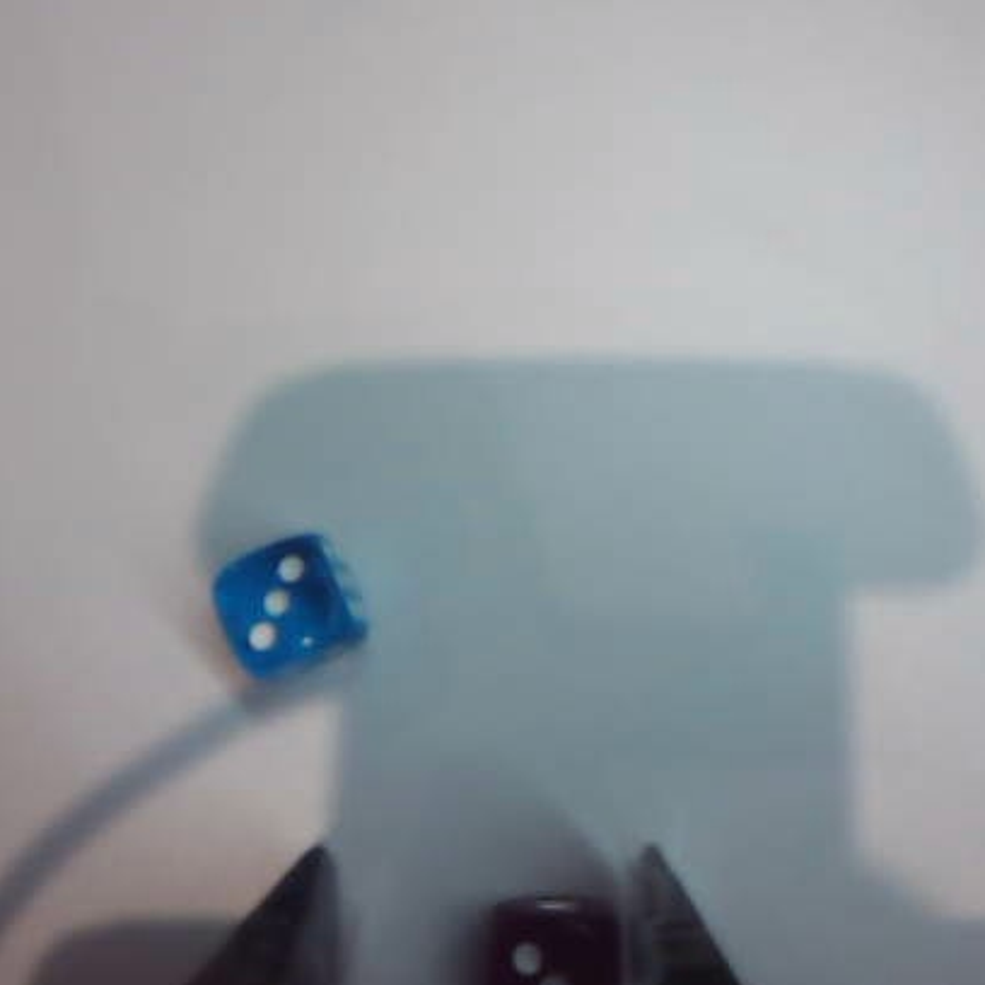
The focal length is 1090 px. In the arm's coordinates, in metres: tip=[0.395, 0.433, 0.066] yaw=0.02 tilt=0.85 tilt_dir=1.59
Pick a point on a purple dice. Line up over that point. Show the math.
Purple dice: at (544, 947)
Going straight down, the gripper lands at: (503, 833)
Offset right in the image ~ 0.005 m
Offset up in the image ~ -0.009 m
Image right, in the arm's axes = (cos(yaw), sin(yaw)) = (cos(0.02), sin(0.02)) = (1.000, 0.020)
Image up, in the arm's axes = (-sin(yaw), cos(yaw)) = (-0.020, 1.000)
Move = offset right * image right + offset up * image up = 0.005 * (1.000, 0.020) + (-0.009) * (-0.020, 1.000) = (0.005, -0.009) m
New position = tip + move = (0.395, 0.433) + (0.005, -0.009) = (0.400, 0.424) m
Distance to move = sqrt(0.005**2 + (-0.009)**2) = 0.010 m
Lined up before the move (within 0.02 m)? 0.010 < 0.02, so yes
